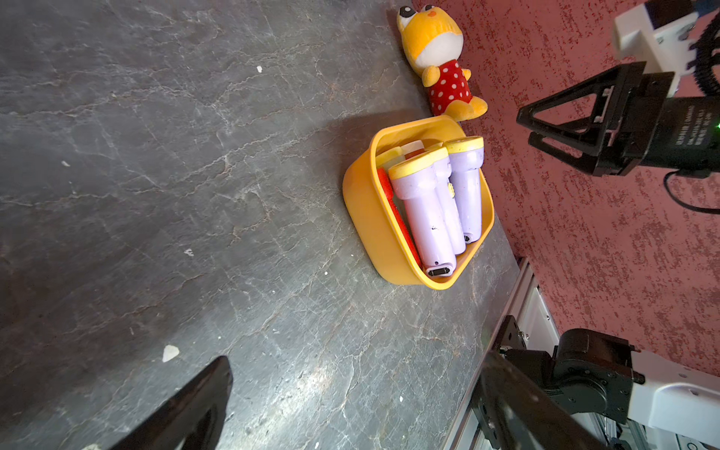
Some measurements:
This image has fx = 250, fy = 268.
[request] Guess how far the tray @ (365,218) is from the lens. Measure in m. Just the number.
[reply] 0.254
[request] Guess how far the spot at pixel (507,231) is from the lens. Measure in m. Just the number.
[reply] 0.632
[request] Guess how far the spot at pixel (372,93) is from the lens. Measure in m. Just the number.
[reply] 0.372
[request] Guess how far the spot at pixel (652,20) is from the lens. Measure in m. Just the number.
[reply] 0.226
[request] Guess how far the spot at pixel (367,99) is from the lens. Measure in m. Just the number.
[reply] 0.359
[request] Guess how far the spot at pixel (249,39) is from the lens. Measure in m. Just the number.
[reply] 0.254
